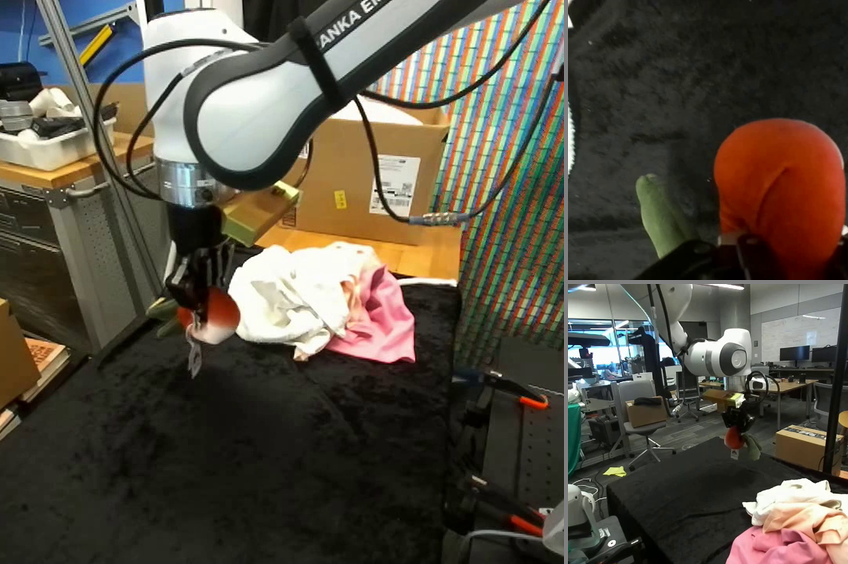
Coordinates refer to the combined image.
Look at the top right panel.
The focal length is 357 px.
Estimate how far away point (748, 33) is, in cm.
28.9
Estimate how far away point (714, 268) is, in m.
0.12
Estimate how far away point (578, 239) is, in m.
0.34
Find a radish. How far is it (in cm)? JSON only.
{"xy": [782, 180], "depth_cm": 12.7}
